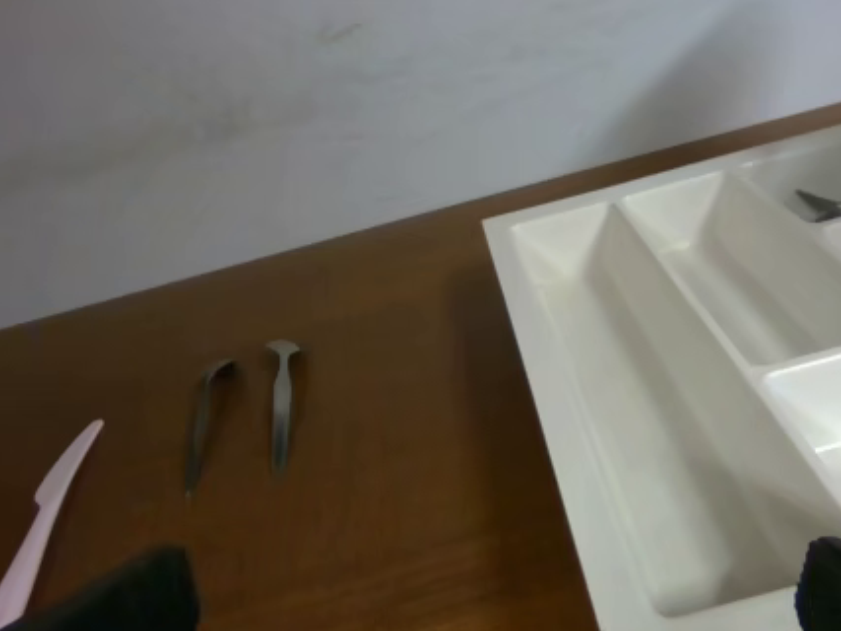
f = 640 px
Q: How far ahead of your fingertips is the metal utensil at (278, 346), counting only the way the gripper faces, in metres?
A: 0.357 metres.
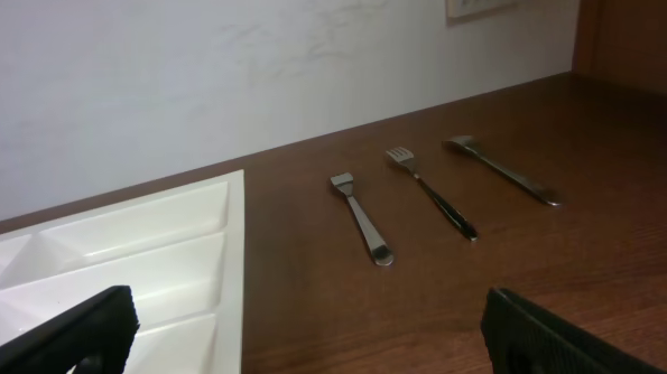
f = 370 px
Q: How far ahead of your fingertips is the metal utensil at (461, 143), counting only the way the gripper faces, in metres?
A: 0.385 metres.
